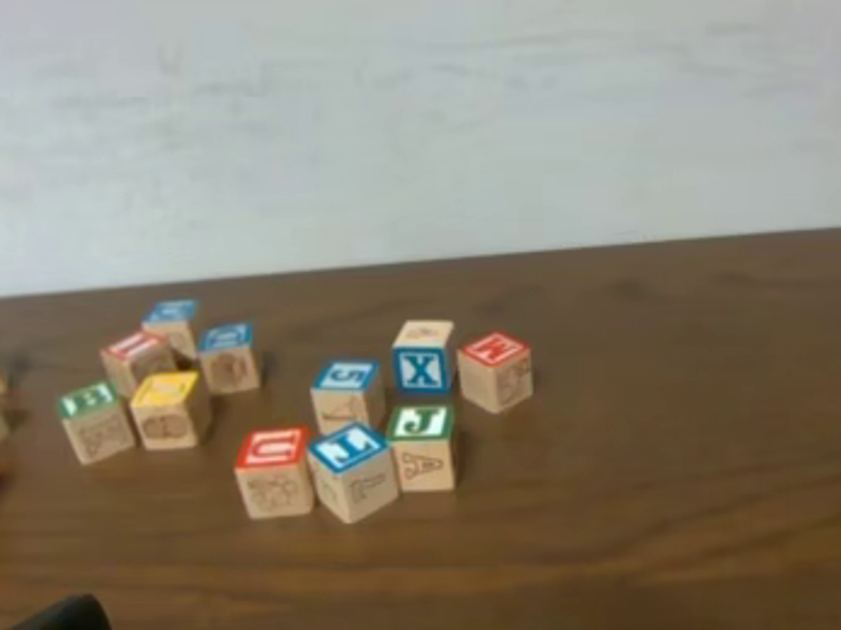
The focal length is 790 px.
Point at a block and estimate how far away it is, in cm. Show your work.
Location: (350, 454)
Opposite edges: (335, 432), (373, 513)
Span in pixels = sqrt((373 - 335)^2 + (513 - 432)^2) = 89 px
Physical span: about 4.2 cm
Distance = focal length * physical span / span in pixels = 790 * 4.2 / 89 = 37.3 cm
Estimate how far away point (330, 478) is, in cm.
35.7
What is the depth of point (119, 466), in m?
0.420
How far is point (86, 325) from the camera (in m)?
0.573
